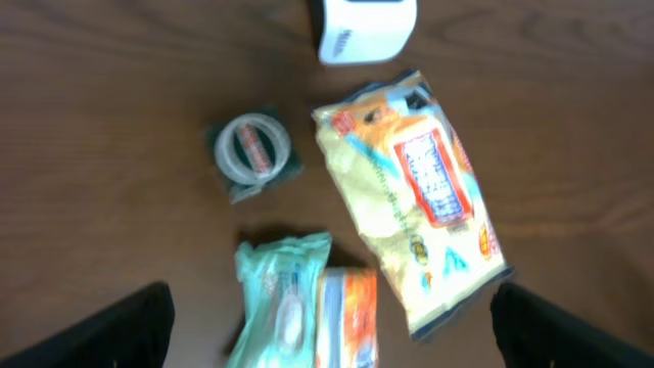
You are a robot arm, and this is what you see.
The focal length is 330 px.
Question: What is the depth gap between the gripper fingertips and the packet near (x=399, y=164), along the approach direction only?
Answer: 8.0 inches

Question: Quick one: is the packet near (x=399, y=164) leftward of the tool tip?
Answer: No

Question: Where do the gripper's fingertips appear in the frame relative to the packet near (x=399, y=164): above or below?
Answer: Below

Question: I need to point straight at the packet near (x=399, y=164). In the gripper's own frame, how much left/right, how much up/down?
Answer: Right by 2.4 inches, then down by 1.6 inches

